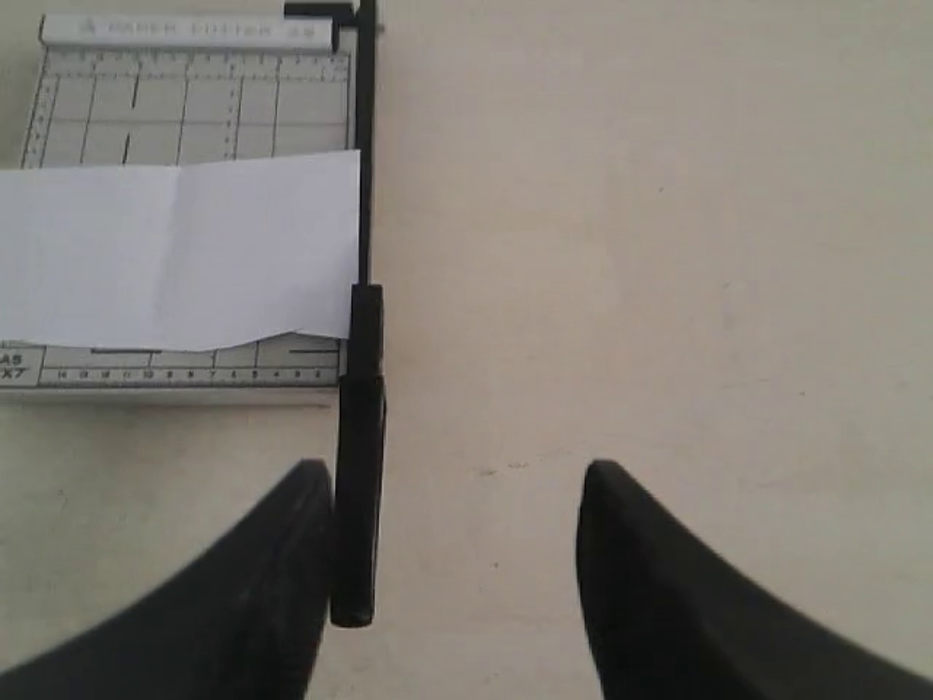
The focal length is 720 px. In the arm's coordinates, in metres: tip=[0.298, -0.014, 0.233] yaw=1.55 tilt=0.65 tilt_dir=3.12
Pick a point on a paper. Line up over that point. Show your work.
Paper: pixel (177, 248)
Going straight down, the gripper lands at: (447, 536)
Gap right in the image ≈ -0.141 m
Gap up in the image ≈ 0.139 m
Image right, in the arm's axes = (cos(yaw), sin(yaw)) = (cos(1.55), sin(1.55)) = (0.021, 1.000)
Image up, in the arm's axes = (-sin(yaw), cos(yaw)) = (-1.000, 0.021)
Move = gap right × image right + gap up × image up = -0.141 × (0.021, 1.000) + 0.139 × (-1.000, 0.021) = (-0.142, -0.138) m
Target = tip + move = (0.298, -0.014) + (-0.142, -0.138) = (0.156, -0.152) m
Length of the move = √((-0.142)² + (-0.138)²) = 0.198 m
Lined up before moving (within 0.02 m)? 0.198 ≥ 0.02, so no
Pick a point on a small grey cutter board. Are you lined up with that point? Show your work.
Small grey cutter board: pixel (191, 102)
Going straight down, the gripper lands at: (447, 536)
Gap right in the image ≈ -0.146 m
Gap up in the image ≈ 0.228 m
Image right, in the arm's axes = (cos(yaw), sin(yaw)) = (cos(1.55), sin(1.55)) = (0.021, 1.000)
Image up, in the arm's axes = (-sin(yaw), cos(yaw)) = (-1.000, 0.021)
Move = gap right × image right + gap up × image up = -0.146 × (0.021, 1.000) + 0.228 × (-1.000, 0.021) = (-0.231, -0.141) m
Target = tip + move = (0.298, -0.014) + (-0.231, -0.141) = (0.067, -0.155) m
Length of the move = √((-0.231)² + (-0.141)²) = 0.271 m
Lined up (within 0.02 m)? 0.271 ≥ 0.02, so no
